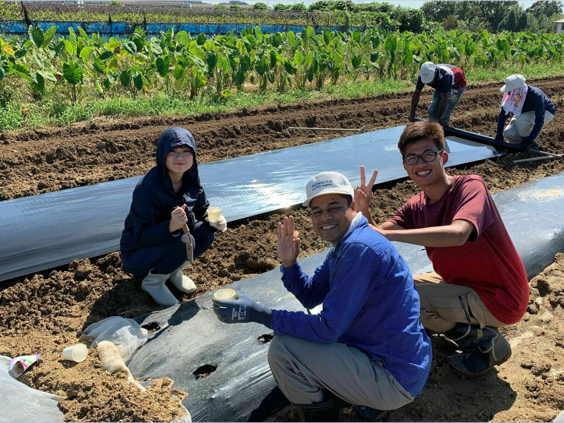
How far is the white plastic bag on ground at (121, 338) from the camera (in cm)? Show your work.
Edges: (90, 324), (140, 346)
Physical size ~ 29.9 cm
Size in the image = sqrt((140 - 90)**2 + (346 - 324)**2) = 55 px
Focal length ~ 490 px
Depth = focal length * physical size / size in the image = 490 * 29.9 / 55 = 266.4 cm
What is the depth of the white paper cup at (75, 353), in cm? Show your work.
Edges: (62, 352), (87, 352)
Physical size ~ 12.6 cm
Size in the image = 87 - 62 = 25 px
Depth = focal length * physical size / size in the image = 490 * 12.6 / 25 = 247.0 cm
